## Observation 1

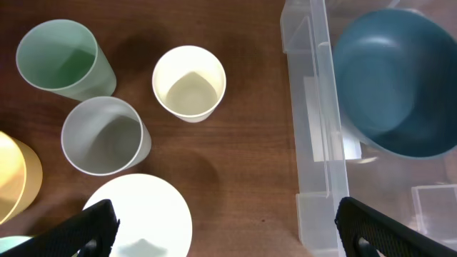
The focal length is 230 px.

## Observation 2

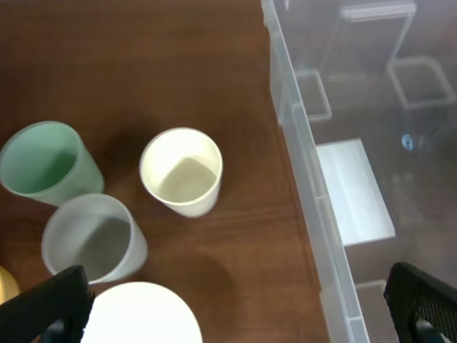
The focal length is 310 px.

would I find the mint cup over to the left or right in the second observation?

Left

